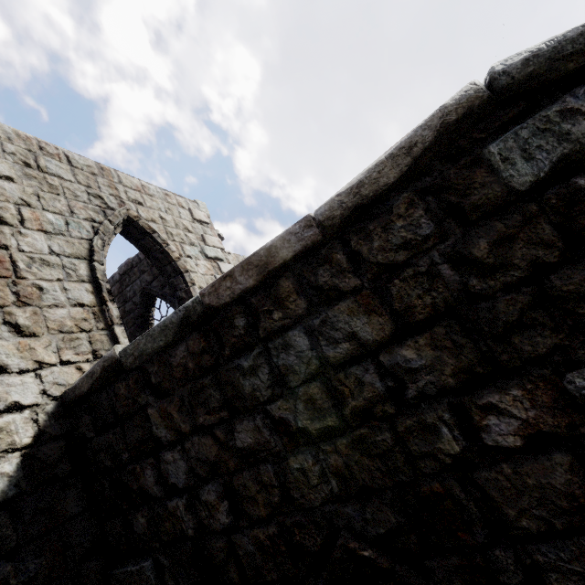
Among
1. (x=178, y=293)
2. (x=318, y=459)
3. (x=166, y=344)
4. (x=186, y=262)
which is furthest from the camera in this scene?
(x=186, y=262)

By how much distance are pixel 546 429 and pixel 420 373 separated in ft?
2.18

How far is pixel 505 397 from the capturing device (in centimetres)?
166

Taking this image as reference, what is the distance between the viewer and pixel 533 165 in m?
1.60

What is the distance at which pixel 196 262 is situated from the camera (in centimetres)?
706

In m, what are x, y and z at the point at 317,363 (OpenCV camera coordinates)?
(0.18, 0.52, 2.14)

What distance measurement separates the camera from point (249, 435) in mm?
2379

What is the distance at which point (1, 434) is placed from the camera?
2.93m

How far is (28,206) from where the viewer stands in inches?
171

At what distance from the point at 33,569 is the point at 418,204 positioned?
14.8ft

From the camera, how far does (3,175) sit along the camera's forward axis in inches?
168

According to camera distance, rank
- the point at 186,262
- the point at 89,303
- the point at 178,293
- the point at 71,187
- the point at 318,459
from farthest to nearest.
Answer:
the point at 186,262
the point at 178,293
the point at 71,187
the point at 89,303
the point at 318,459

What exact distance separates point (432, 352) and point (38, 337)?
4396 mm

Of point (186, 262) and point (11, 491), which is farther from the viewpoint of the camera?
point (186, 262)

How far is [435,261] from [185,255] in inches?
241

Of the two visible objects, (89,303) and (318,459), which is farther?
(89,303)

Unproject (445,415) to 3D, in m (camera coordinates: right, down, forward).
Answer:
(0.93, 0.75, 1.79)

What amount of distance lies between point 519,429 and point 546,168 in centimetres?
143

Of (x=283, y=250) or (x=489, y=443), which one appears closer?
(x=489, y=443)

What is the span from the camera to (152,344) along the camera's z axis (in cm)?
283

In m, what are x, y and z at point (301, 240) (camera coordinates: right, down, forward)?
(0.06, -0.38, 2.17)

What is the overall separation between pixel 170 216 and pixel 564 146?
7.24 meters

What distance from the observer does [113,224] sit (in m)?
5.48
